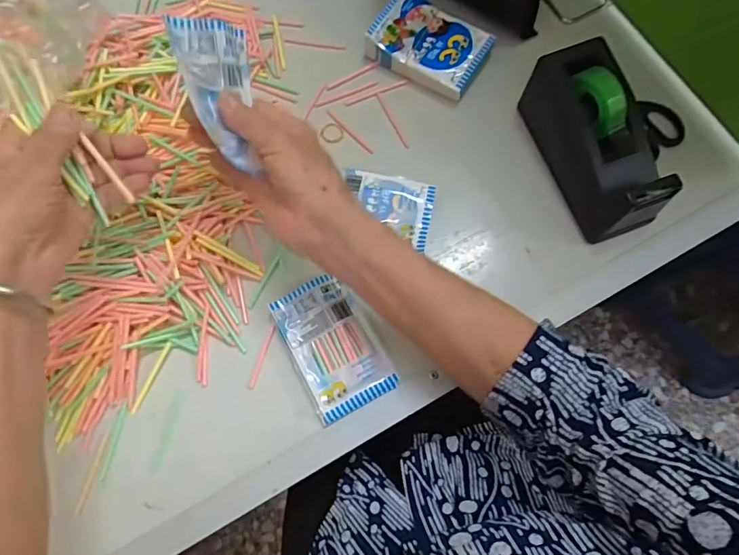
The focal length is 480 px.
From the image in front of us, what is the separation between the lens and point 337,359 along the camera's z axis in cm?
39.0

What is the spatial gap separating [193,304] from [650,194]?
0.37 m

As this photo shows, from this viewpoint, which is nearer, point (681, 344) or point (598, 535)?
point (598, 535)

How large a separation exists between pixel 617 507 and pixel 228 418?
0.935 ft

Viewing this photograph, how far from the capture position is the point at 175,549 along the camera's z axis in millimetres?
368

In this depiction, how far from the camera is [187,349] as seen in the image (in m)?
0.40

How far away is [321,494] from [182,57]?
1.306 feet

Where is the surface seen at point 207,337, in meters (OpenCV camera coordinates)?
(-0.136, 0.050, 0.404)

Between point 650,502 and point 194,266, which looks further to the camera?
point 194,266

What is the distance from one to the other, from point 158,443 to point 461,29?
0.46 m

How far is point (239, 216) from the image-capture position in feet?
1.40

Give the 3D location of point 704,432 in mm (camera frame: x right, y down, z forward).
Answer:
(715, 330, 1025)

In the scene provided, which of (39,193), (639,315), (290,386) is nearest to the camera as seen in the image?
(39,193)

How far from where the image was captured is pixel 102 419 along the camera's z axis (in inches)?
15.43

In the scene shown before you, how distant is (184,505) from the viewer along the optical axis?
1.241 ft

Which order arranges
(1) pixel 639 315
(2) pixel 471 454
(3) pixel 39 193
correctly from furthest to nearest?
1. (1) pixel 639 315
2. (2) pixel 471 454
3. (3) pixel 39 193

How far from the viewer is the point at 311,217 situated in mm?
309

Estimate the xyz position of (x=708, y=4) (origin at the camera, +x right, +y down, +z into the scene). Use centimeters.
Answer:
(45.7, -36.8, 64.8)

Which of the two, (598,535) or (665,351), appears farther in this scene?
(665,351)

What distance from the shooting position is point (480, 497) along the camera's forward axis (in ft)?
1.28

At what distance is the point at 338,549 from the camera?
0.40 meters

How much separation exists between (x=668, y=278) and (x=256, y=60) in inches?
39.47
